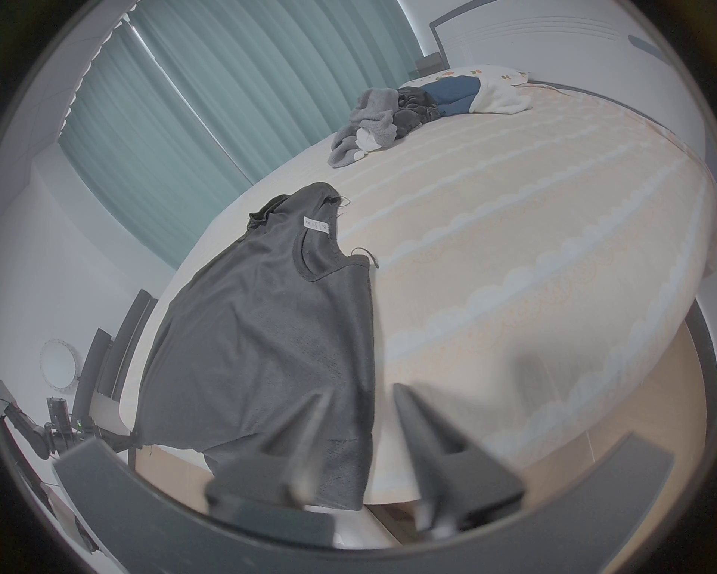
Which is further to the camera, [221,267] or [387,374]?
[221,267]

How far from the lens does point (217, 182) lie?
4.363 feet

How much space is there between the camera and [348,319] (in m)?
0.14

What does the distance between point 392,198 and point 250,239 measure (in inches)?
10.79

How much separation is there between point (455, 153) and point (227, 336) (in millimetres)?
393

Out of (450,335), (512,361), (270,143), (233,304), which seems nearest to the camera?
(512,361)

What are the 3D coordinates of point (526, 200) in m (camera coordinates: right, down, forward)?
(0.153, -0.079, 0.131)

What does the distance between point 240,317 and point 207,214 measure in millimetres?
1999

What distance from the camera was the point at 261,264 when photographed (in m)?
0.26

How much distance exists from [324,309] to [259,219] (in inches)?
11.42

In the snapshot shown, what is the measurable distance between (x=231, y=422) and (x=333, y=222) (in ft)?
0.81

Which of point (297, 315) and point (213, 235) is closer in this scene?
point (297, 315)

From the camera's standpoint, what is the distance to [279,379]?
0.14m

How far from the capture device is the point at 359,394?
0.10 meters

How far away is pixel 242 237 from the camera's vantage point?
0.40 m

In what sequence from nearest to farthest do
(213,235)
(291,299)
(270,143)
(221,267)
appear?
1. (291,299)
2. (221,267)
3. (213,235)
4. (270,143)

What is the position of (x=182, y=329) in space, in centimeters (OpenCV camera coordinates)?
(-35.1, 8.3, 29.8)

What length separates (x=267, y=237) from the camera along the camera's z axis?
0.31 meters

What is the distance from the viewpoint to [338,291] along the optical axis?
0.527 ft

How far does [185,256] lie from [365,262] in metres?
2.63

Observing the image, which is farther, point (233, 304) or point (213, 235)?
point (213, 235)

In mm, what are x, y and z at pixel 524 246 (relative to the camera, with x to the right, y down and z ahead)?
(121, -30, 112)

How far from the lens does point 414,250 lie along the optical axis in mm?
159
